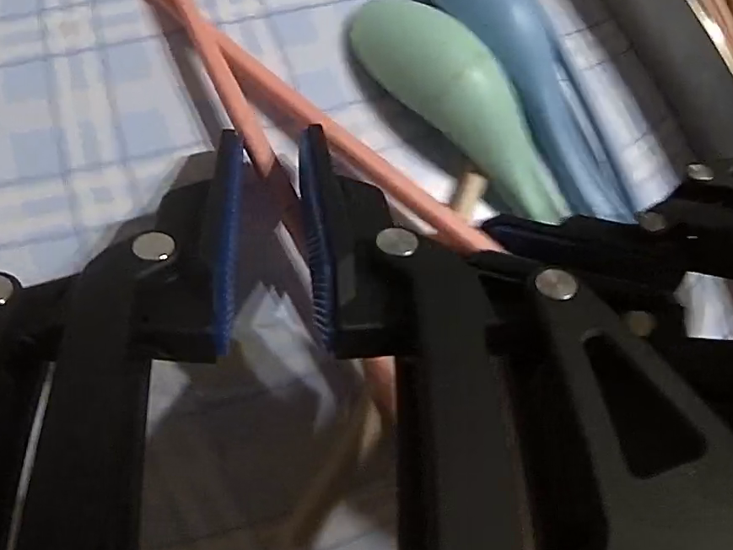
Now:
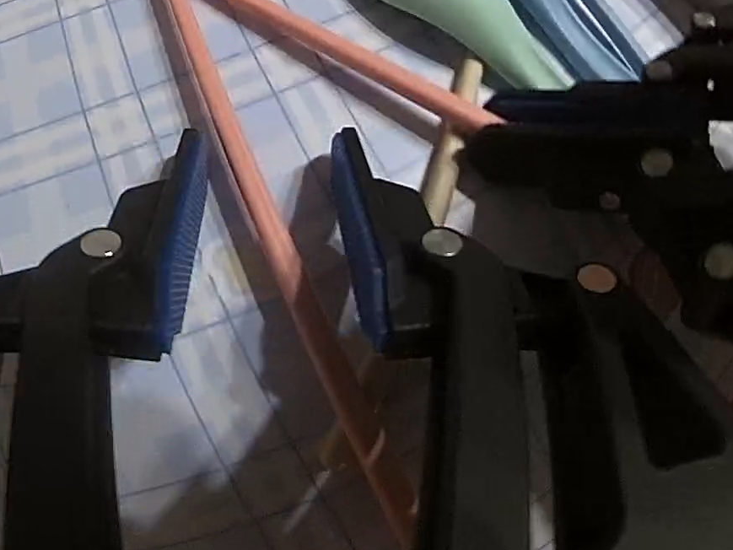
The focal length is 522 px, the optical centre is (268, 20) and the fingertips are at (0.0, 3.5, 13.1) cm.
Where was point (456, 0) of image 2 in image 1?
[469, 109]
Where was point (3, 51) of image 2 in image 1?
out of view
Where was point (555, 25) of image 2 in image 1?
[559, 150]
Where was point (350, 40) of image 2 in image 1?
[355, 135]
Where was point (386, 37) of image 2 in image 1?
[392, 134]
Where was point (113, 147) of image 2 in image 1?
[94, 219]
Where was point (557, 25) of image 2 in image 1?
[561, 151]
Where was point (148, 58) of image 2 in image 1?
[142, 121]
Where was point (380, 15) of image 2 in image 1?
[389, 109]
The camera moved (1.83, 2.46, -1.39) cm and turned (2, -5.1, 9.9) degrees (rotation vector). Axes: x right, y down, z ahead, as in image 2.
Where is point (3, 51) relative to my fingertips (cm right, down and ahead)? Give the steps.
Same point in image 1: out of view, so can't triangulate
Estimated depth: about 14.8 cm
Right of the camera: about -8.3 cm
Down from the camera: about 1.0 cm
From the fingertips = (right, down, depth) - fingertips = (-8.3, 1.0, 14.8) - (0.0, 3.5, 13.1) = (-8.3, -2.5, 1.7) cm
Between the fingers? no
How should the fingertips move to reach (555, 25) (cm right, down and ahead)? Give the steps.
Same point in image 1: (559, 150)
Lens distortion: too large to triangulate
Estimated depth: about 14.8 cm
Right of the camera: about 9.1 cm
Down from the camera: about 0.2 cm
From the fingertips = (right, down, depth) - fingertips = (9.1, 0.2, 14.8) - (0.0, 3.5, 13.1) = (9.1, -3.3, 1.7) cm
Between the fingers? no
